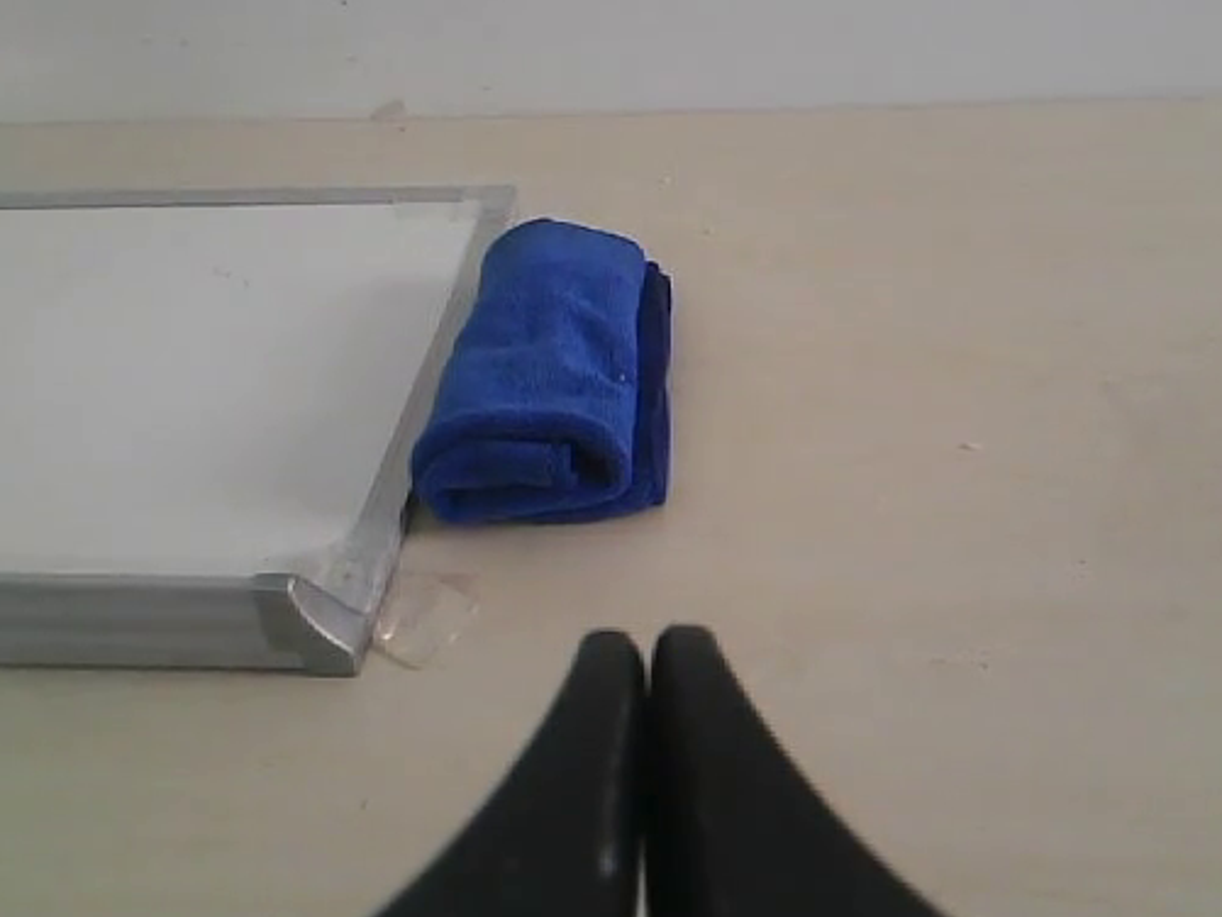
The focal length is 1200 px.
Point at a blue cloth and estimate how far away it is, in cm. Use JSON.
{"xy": [547, 430], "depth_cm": 38.1}
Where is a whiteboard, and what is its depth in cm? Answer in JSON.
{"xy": [140, 388], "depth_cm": 47.1}
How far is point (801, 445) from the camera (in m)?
0.42
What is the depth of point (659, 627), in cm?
35.6
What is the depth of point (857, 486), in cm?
40.1
